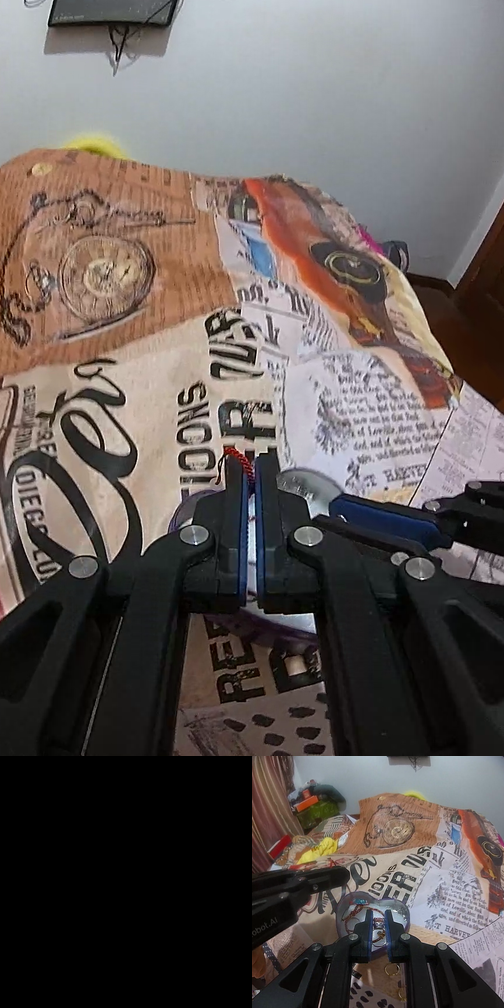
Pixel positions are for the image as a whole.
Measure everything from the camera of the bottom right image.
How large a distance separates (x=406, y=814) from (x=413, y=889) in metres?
0.39

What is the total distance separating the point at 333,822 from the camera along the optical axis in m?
0.88

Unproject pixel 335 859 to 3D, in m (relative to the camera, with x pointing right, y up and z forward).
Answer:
(-0.142, 0.076, 0.378)

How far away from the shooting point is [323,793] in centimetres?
104.4

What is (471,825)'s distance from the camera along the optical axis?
397 millimetres

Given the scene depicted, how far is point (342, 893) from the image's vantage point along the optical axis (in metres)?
0.24

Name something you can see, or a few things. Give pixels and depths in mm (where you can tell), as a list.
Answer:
- braided bracelet (351, 915)
- bedspread (419, 876): 209 mm
- jewelled ring (379, 922)
- purple heart-shaped tin (341, 909): 166 mm

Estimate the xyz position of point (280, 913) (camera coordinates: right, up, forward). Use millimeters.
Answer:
(-54, -17, 47)

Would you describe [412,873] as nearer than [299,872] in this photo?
No

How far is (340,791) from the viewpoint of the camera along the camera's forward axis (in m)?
1.20

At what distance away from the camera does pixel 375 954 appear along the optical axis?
121 millimetres

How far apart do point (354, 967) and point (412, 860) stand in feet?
0.72

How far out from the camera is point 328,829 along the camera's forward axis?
2.847ft

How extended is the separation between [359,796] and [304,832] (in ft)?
3.18

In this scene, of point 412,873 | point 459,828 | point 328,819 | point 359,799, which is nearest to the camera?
point 412,873

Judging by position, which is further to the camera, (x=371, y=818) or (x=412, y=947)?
(x=371, y=818)

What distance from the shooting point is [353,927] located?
0.488ft

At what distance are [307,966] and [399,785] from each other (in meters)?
1.42
